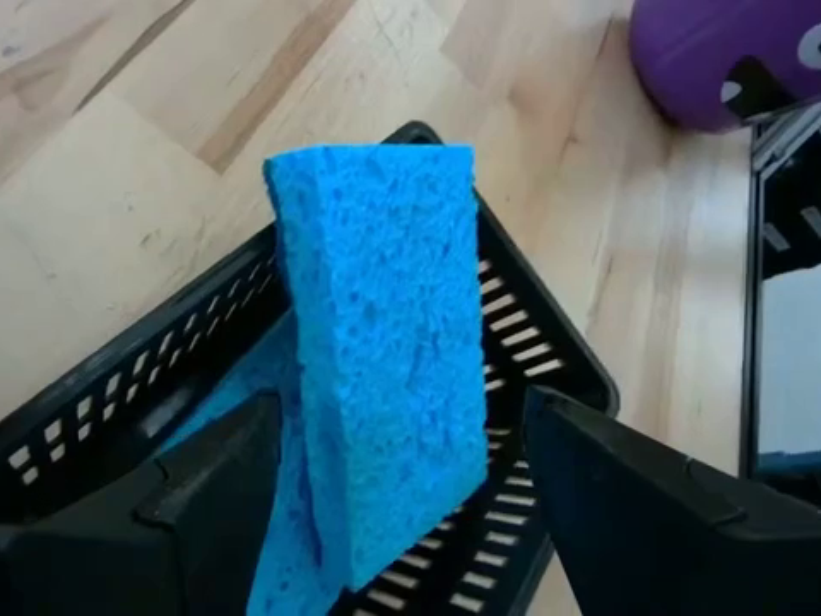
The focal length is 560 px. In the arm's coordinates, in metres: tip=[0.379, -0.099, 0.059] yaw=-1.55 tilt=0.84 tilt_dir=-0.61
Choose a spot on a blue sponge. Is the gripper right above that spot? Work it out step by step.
Blue sponge: pixel (378, 343)
Spot straight below the gripper: (372, 416)
Error right in the picture ≈ -0.001 m
Error up in the picture ≈ 0.016 m
Picture right, in the arm's axes = (cos(yaw), sin(yaw)) = (cos(-1.55), sin(-1.55)) = (0.021, -1.000)
Picture up, in the arm's axes = (-sin(yaw), cos(yaw)) = (1.000, 0.021)
Move = error right · picture right + error up · picture up = -0.001 · (0.021, -1.000) + 0.016 · (1.000, 0.021) = (0.016, 0.001) m
Target = tip + move = (0.379, -0.099) + (0.016, 0.001) = (0.395, -0.098) m
Distance to move = √(0.016² + 0.001²) = 0.016 m
Lined up (within 0.02 m)? 0.016 < 0.02, so yes
